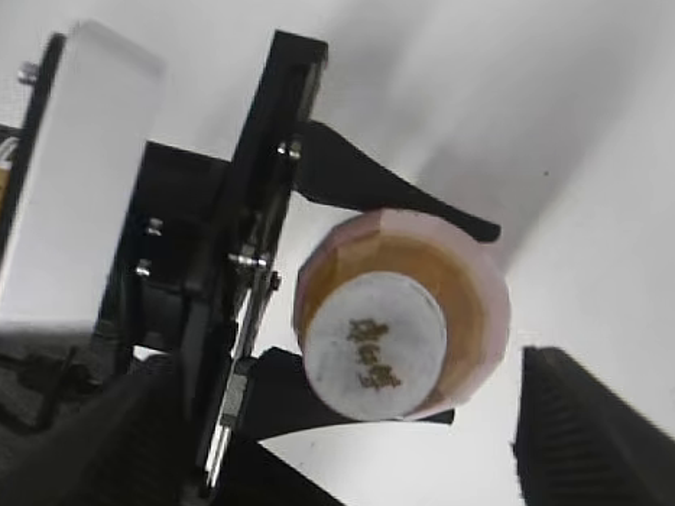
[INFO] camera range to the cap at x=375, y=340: 0.14 metres.
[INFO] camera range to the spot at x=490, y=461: 0.37 metres.
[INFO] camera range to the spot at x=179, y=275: 0.20 metres.
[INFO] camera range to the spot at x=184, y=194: 0.21 metres.
